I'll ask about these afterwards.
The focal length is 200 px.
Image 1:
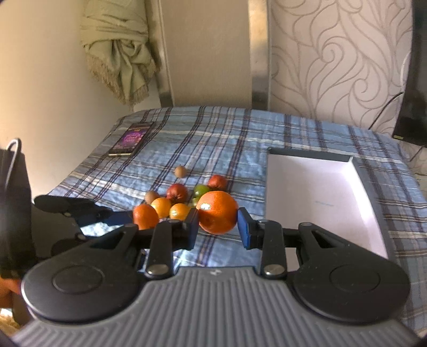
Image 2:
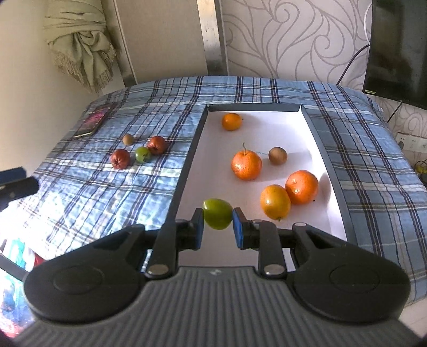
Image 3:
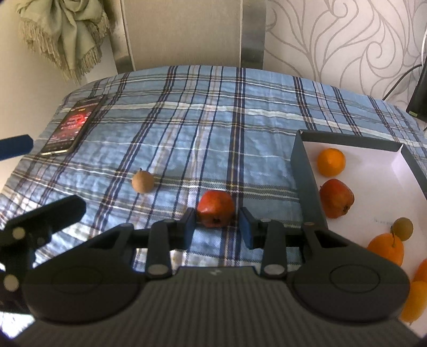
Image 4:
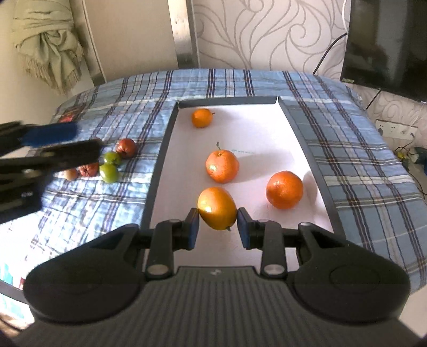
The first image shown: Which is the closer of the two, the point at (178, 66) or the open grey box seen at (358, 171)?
The nearer one is the open grey box seen at (358, 171).
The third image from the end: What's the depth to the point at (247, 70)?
Approximately 62.2 cm.
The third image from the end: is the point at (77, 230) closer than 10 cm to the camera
No.
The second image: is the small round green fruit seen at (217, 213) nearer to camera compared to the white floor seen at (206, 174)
Yes.
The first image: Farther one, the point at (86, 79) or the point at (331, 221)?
The point at (86, 79) is the more distant one.
